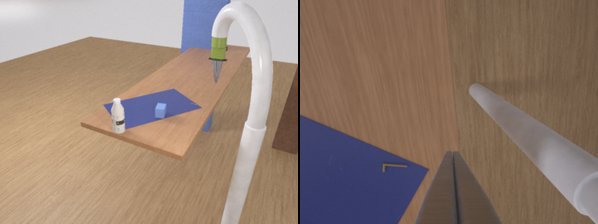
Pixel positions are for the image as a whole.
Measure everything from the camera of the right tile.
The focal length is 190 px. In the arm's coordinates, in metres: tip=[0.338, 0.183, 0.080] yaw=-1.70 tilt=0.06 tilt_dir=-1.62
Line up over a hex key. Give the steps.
Hex key: at (392, 165)
Where the gripper would land: (444, 113)
Error right in the picture ≈ -0.076 m
Error up in the picture ≈ -0.080 m
Picture right, in the arm's axes = (cos(yaw), sin(yaw)) = (cos(-1.70), sin(-1.70)) = (-0.129, -0.992)
Picture up, in the arm's axes = (-sin(yaw), cos(yaw)) = (0.992, -0.129)
Move = error right * picture right + error up * picture up = -0.076 * (-0.129, -0.992) + (-0.080) * (0.992, -0.129) = (-0.070, 0.086) m
Target = tip + move = (0.338, 0.183) + (-0.070, 0.086) = (0.268, 0.269) m
Length of the move = sqrt((-0.070)^2 + 0.086^2) = 0.111 m
Lined up before the move (within 0.02 m)? 0.111 >= 0.02, so no
